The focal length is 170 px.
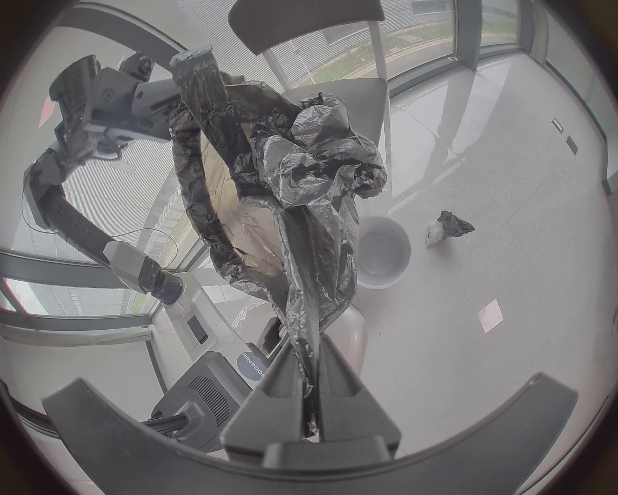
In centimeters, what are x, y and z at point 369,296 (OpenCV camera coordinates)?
(27.4, 21.0, 69.2)

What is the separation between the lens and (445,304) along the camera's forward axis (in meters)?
0.547

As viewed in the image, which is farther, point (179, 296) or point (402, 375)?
point (402, 375)

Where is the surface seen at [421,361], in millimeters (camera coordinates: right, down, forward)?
(501, 497, 555)

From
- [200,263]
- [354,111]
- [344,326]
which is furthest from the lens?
[200,263]

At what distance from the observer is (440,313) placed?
0.552m

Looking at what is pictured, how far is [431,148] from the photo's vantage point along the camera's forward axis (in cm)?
61.4

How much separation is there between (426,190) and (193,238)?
61.76 inches

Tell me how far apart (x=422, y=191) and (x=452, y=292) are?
0.452 meters

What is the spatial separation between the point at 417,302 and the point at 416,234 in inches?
11.29

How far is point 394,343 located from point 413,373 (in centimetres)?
18.6

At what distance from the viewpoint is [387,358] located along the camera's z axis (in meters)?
0.623

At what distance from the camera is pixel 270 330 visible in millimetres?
624

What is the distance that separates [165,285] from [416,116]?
1.297 m

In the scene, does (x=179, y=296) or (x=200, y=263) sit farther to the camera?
(x=200, y=263)

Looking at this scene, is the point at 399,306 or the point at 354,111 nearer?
the point at 354,111

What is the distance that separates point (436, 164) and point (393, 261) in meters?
0.510

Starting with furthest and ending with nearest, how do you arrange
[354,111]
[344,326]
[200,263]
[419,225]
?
[200,263] → [419,225] → [344,326] → [354,111]

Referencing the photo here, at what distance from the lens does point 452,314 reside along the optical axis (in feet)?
1.733

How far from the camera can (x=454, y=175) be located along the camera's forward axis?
1.846 feet

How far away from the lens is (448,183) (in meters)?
0.577

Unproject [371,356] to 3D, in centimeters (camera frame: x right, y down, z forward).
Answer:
(29.4, 49.6, 65.3)

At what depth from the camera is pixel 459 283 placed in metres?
0.529
